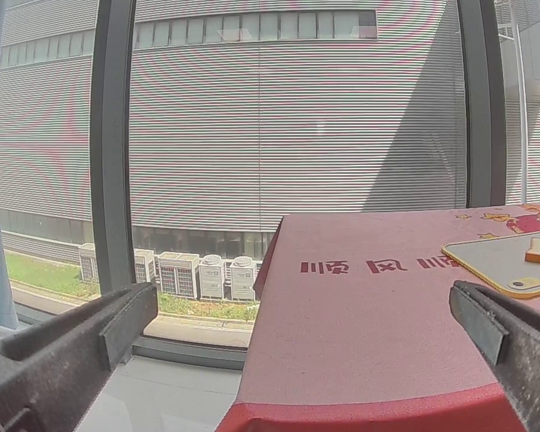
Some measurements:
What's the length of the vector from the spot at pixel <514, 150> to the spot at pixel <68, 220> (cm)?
about 196.7 cm
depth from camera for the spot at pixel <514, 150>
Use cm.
about 103.7 cm
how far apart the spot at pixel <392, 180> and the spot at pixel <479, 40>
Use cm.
about 62.3 cm
